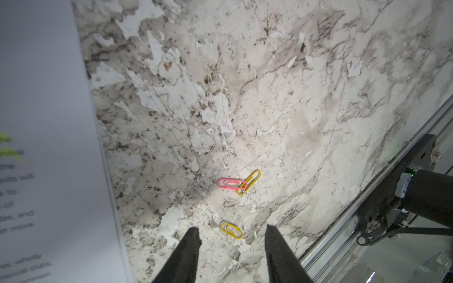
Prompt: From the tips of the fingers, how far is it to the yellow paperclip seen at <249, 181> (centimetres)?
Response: 5.6 centimetres

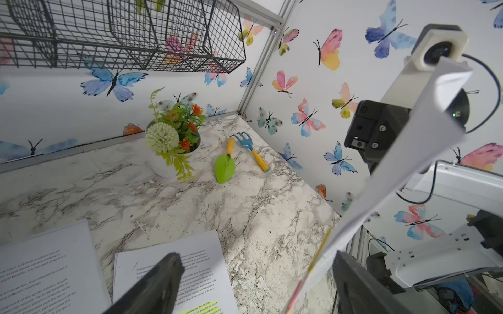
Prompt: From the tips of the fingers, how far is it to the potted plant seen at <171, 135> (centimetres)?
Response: 34.6 centimetres

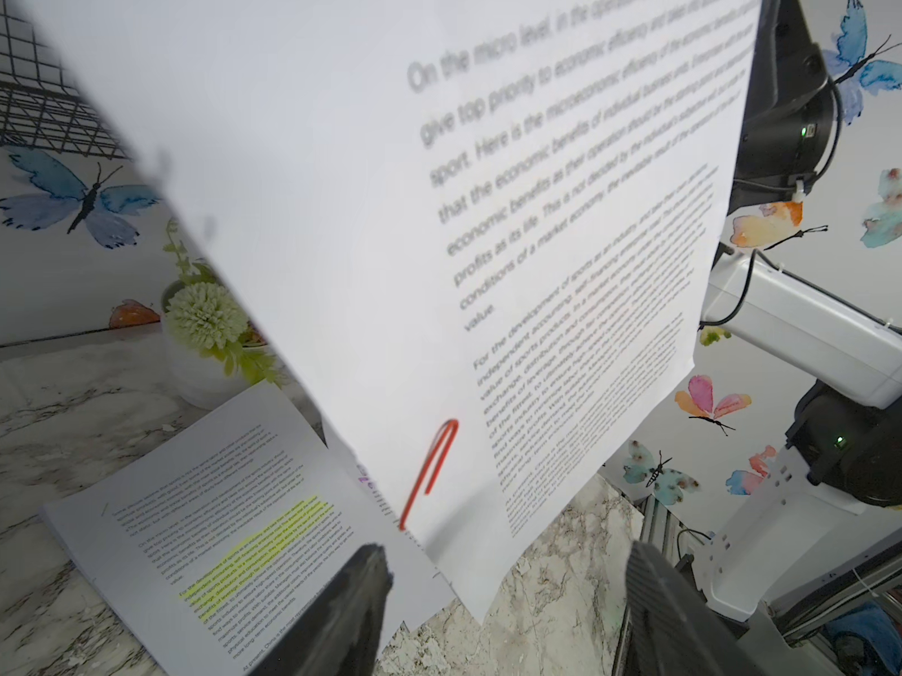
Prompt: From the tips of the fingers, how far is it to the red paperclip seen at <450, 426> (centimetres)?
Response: 3.9 centimetres

